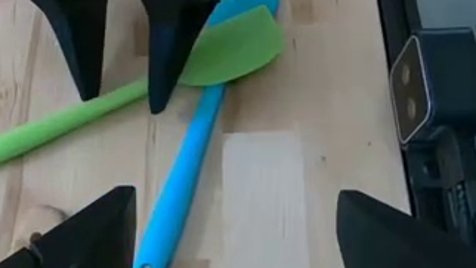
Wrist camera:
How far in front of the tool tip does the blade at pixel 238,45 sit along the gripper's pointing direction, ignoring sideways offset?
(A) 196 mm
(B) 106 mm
A
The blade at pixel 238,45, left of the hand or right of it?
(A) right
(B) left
A
